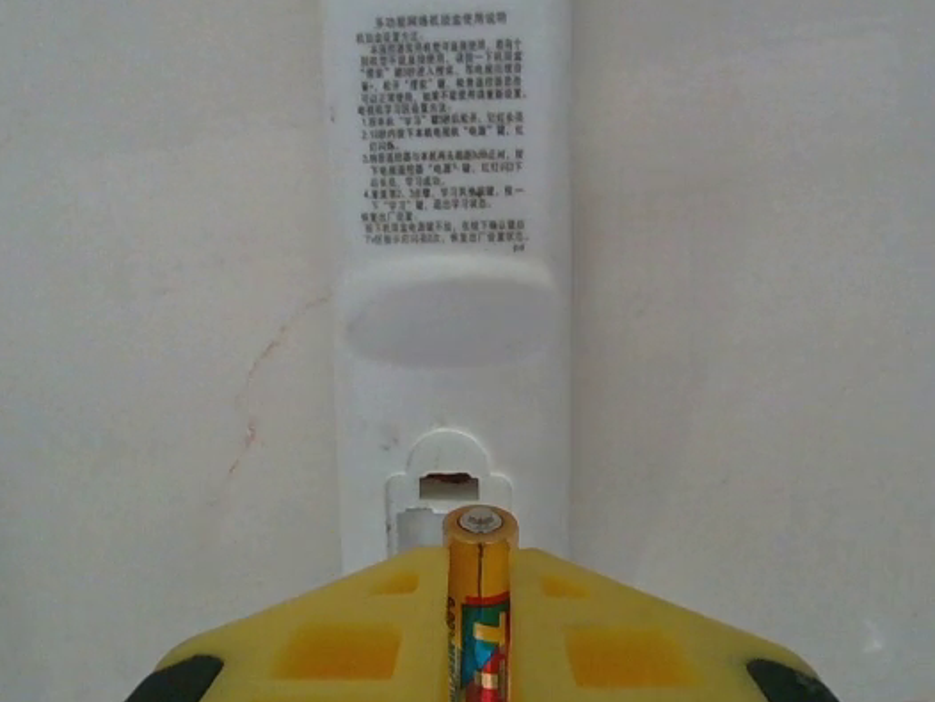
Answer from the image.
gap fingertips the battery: 10 millimetres.
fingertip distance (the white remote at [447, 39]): 96 millimetres.
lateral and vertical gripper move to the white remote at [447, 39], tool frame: 7 millimetres to the left, 63 millimetres up.
